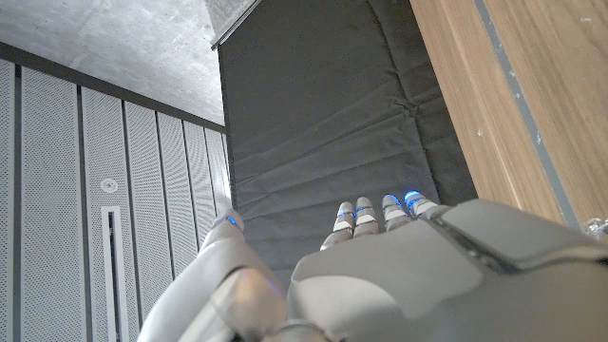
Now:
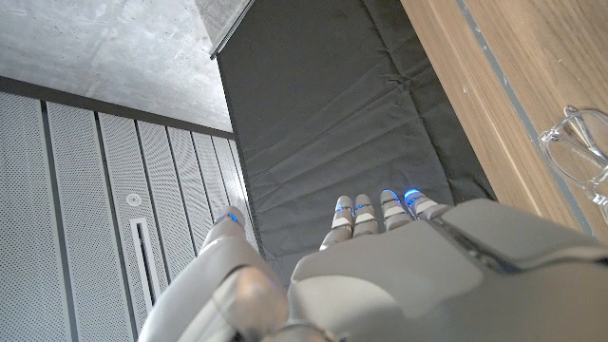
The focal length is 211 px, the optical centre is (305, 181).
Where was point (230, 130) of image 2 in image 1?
[224, 126]
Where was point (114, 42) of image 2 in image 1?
[107, 14]
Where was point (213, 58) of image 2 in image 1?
[214, 49]
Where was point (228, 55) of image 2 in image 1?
[230, 48]
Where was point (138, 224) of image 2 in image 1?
[110, 213]
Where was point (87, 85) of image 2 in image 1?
[73, 55]
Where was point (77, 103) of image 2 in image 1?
[58, 73]
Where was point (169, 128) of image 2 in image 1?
[159, 114]
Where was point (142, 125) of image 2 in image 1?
[129, 107]
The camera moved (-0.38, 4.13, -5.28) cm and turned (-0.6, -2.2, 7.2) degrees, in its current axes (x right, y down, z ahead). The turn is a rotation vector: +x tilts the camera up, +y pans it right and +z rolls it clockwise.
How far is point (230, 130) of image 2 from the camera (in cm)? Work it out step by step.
Match in image 1: (224, 126)
Lens distortion: small
Corrected for the turn = (224, 126) rotated by (0.6, 2.2, -7.2) degrees = (227, 134)
Shift in y = 134 − 130 = 4 px, too small to triangulate
Estimated depth ≈ 214.7 cm
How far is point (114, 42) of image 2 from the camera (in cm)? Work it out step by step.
Match in image 1: (107, 14)
Lens distortion: small, but non-square pixels can throw off triangulation
Estimated depth ≈ 103.1 cm
